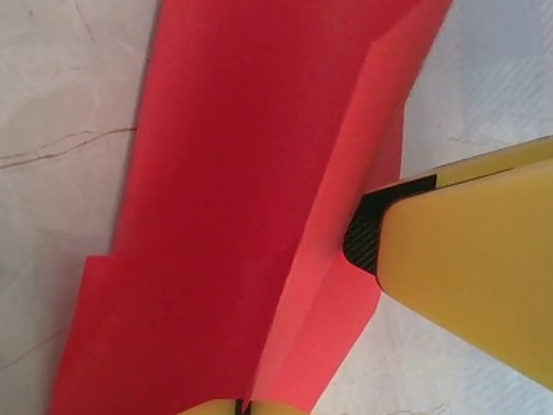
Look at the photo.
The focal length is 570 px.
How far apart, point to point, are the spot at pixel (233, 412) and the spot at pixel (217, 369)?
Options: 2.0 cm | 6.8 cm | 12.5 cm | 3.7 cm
2.0 cm
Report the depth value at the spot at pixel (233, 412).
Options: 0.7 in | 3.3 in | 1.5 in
3.3 in
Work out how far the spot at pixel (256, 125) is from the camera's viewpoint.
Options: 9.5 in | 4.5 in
4.5 in
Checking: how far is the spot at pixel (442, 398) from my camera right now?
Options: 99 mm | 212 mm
212 mm
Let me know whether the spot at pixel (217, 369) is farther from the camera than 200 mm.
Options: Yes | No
No
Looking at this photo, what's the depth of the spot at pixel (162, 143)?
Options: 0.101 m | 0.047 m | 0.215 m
0.101 m
